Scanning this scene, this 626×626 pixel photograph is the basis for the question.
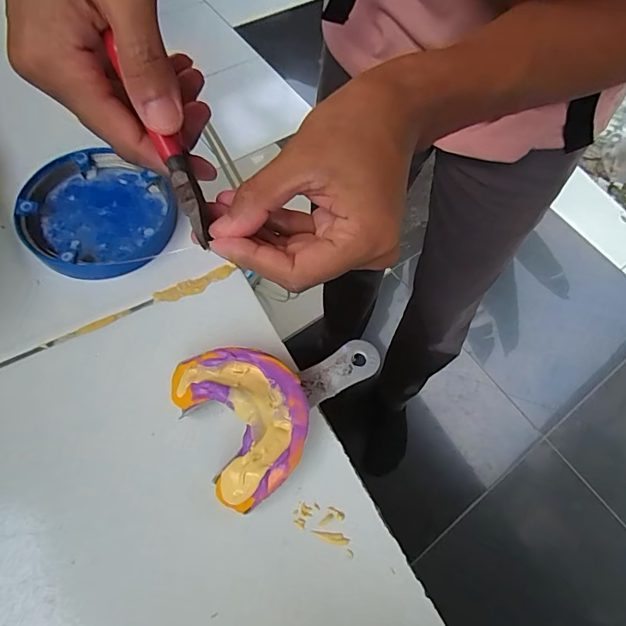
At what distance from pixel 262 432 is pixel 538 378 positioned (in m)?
1.170

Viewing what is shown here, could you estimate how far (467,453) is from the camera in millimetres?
1004

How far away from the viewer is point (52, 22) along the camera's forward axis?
174 millimetres

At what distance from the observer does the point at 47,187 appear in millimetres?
245

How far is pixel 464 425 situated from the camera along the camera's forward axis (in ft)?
3.380

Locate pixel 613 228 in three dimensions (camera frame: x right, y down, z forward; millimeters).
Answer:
(980, -270, 1359)

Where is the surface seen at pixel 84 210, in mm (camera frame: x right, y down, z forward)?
(-128, -57, 245)

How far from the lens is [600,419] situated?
1.223m

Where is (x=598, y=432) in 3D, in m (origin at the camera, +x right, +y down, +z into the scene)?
(0.843, 0.358, 1.205)

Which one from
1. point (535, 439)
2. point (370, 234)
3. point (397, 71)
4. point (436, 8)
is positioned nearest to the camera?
point (370, 234)

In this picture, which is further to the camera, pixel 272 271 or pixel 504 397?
pixel 504 397

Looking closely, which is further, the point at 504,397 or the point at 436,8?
the point at 504,397

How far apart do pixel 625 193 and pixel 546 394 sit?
3.263 ft

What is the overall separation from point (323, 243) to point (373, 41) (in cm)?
37.2

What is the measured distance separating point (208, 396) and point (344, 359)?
7.1cm

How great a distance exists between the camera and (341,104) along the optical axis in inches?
8.22

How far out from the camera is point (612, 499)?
1069 mm

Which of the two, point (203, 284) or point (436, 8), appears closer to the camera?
point (203, 284)

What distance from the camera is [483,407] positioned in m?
1.056

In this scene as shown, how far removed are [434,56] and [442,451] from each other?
3.122 ft

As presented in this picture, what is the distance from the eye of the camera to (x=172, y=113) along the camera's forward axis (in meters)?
0.192

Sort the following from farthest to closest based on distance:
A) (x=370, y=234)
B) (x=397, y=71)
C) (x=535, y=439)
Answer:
(x=535, y=439), (x=397, y=71), (x=370, y=234)

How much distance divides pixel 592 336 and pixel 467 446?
0.566 m
